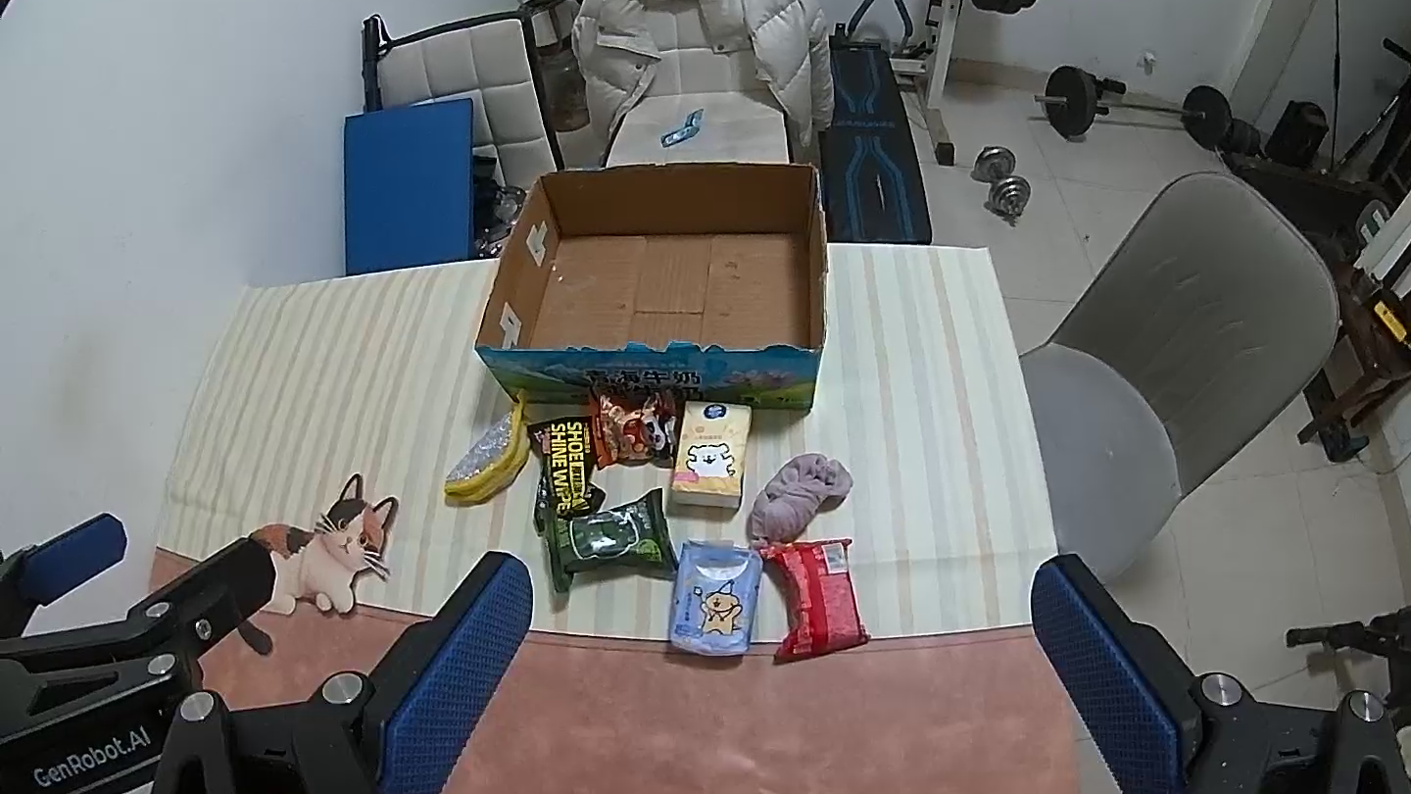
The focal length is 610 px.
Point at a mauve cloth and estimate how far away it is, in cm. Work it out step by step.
Pixel: (800, 490)
Edges: (746, 539), (838, 461)
Size in the image = √((838 − 746)² + (539 − 461)²) = 121 px
Real size ≈ 10.5 cm
Depth = focal length × real size / size in the image = 610 × 10.5 / 121 = 52.9 cm
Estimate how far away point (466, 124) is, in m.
0.97
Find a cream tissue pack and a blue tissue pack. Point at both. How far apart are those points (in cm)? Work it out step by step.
Cream tissue pack: pixel (711, 471), depth ≈ 51.6 cm
Blue tissue pack: pixel (718, 598), depth ≈ 47.5 cm
Difference in the image plane ≈ 10.2 cm
Depth difference = 51.6 − 47.5 = 4.1 cm
Straight-line distance = √(difference in the image plane² + depth difference²) = √(10.2² + 4.1²) = 11.0 cm
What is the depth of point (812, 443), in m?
0.57
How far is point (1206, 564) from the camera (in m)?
1.14
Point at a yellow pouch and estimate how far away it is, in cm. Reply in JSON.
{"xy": [488, 466], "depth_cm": 52.5}
